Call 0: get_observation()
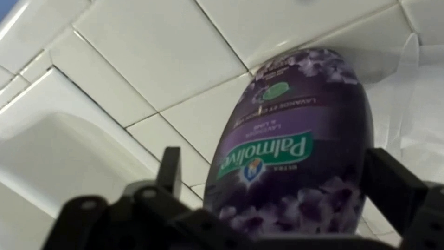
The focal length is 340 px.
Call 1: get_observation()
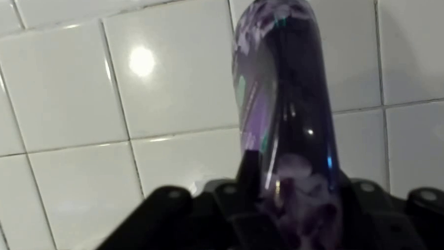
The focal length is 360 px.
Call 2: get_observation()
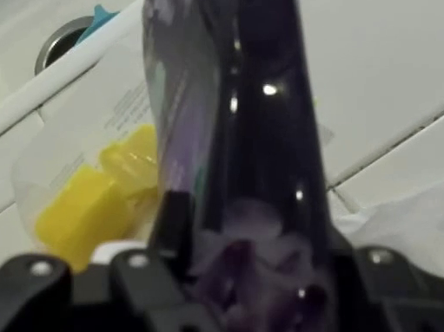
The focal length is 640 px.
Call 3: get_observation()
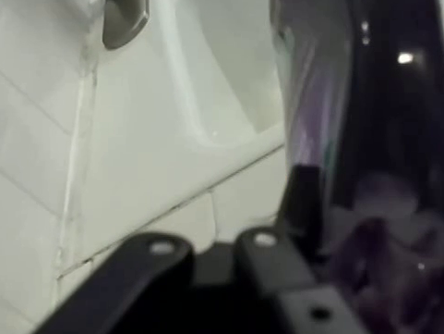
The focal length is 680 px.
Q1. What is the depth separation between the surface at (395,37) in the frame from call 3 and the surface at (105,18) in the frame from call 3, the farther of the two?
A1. The surface at (105,18) in the frame from call 3 is more remote from the camera than the surface at (395,37) in the frame from call 3 by 681 mm.

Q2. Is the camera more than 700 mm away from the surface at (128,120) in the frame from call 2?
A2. No

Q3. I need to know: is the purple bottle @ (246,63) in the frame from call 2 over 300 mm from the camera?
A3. No

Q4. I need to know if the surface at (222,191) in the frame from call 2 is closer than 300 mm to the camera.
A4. Yes

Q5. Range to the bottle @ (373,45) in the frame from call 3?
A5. From where the picture was taken, the bottle @ (373,45) in the frame from call 3 is about 143 mm away.

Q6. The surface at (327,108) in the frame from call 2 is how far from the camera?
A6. The z-distance from the camera to the surface at (327,108) in the frame from call 2 is 340 mm.

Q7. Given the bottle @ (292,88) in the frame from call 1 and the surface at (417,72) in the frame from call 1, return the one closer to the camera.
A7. From the camera's viewpoint, the closer of the bottle @ (292,88) in the frame from call 1 and the surface at (417,72) in the frame from call 1 is the bottle @ (292,88) in the frame from call 1.

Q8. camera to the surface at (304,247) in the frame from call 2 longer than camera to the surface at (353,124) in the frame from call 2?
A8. No

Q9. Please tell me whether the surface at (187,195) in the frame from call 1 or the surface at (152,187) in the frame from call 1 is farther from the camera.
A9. Checking the surface at (187,195) in the frame from call 1 against the surface at (152,187) in the frame from call 1, the farther from the camera turns out to be the surface at (152,187) in the frame from call 1.

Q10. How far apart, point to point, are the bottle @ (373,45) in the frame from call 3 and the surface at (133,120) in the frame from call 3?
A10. The distance separating the bottle @ (373,45) in the frame from call 3 and the surface at (133,120) in the frame from call 3 is roughly 514 mm.

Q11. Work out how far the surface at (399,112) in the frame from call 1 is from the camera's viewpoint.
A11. Along the camera's viewing axis, the surface at (399,112) in the frame from call 1 is 299 mm out.

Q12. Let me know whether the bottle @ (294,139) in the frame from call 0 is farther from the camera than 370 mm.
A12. No

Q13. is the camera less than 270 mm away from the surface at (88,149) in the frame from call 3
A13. No

